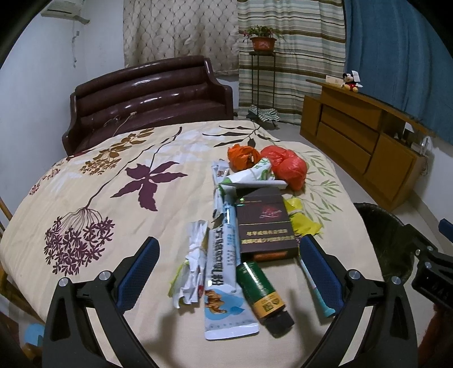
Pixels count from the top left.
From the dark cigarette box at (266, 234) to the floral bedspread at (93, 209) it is 25.8 cm.
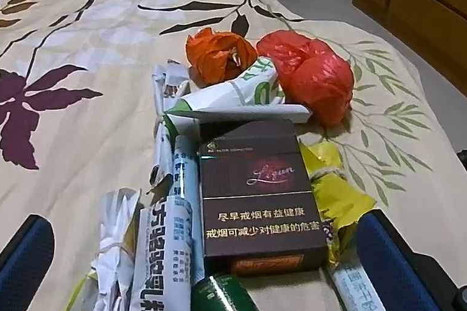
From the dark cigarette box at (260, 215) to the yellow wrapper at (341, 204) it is 3.9 cm.
